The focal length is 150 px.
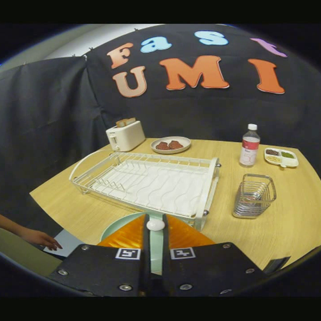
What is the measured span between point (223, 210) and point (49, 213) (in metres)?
0.61

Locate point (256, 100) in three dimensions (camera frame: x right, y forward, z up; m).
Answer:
(0.507, 0.581, 0.361)

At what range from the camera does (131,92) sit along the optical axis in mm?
914

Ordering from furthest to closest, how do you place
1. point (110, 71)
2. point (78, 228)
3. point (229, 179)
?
point (110, 71), point (229, 179), point (78, 228)

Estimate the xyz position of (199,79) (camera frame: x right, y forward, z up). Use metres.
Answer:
(0.218, 0.669, 0.508)

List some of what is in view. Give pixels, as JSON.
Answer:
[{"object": "wooden table", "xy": [290, 223]}, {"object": "divided white dish", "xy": [280, 156]}, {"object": "small metal wire basket", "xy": [254, 196]}, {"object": "white wire dish rack", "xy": [147, 182]}, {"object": "clear bottle", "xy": [249, 146]}, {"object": "grey sheet", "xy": [68, 241]}]

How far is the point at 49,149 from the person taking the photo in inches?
34.61

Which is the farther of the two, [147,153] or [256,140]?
[147,153]

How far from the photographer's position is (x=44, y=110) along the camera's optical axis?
0.76m

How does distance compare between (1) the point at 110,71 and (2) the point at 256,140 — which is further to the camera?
(1) the point at 110,71

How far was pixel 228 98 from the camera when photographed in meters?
0.66

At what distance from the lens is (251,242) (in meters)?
0.23

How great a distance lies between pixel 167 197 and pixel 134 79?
890mm

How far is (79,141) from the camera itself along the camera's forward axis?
1.10 metres

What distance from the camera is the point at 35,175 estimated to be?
0.80 metres

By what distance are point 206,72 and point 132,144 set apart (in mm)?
619

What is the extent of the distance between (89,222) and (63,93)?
3.590 ft

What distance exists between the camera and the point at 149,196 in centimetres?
42.4
